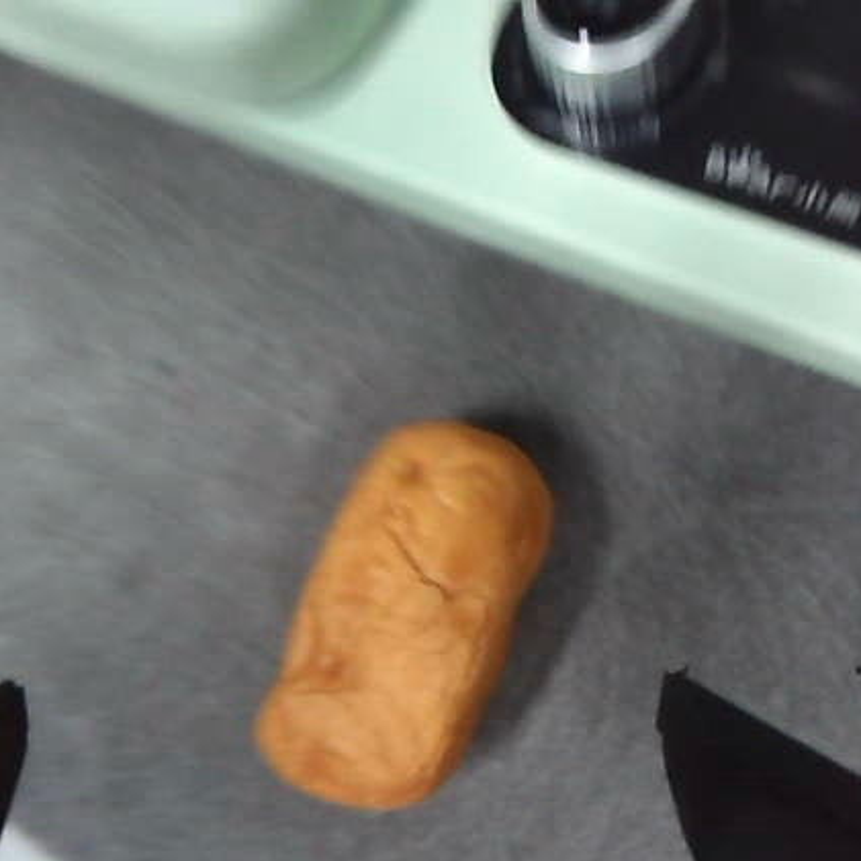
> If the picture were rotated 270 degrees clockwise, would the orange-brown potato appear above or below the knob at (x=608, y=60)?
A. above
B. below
B
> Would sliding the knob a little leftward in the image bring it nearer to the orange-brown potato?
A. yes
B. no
A
